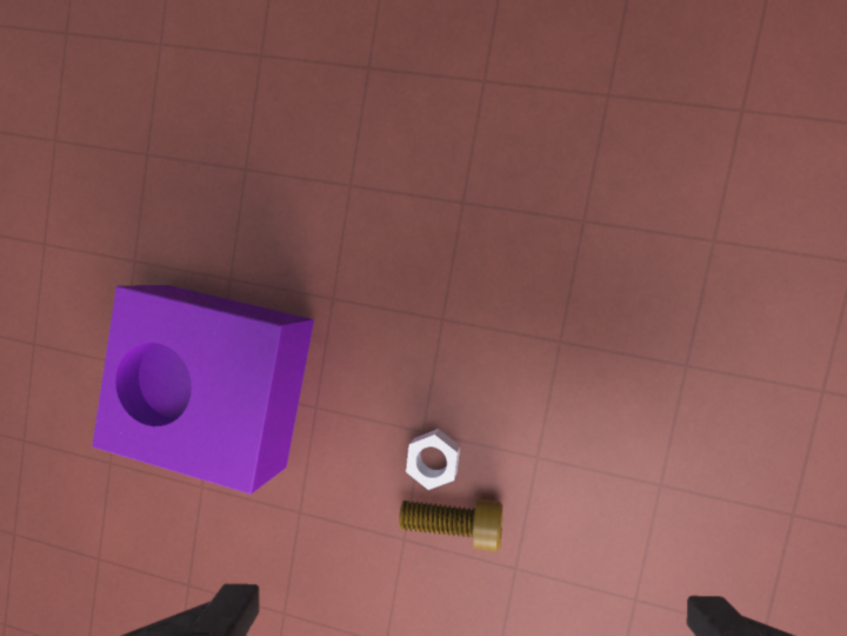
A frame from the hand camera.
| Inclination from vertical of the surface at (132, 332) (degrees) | 90 |
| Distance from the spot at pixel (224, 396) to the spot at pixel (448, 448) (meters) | 0.089 |
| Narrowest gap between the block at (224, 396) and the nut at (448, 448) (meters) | 0.052 |
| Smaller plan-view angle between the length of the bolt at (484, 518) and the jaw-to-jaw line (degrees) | 1 |
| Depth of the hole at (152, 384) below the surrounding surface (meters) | 0.014 |
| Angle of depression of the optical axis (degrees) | 78 |
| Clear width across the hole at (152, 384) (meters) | 0.033 |
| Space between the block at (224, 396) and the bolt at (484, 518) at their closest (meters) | 0.054 |
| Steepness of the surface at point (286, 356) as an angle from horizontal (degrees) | 90 |
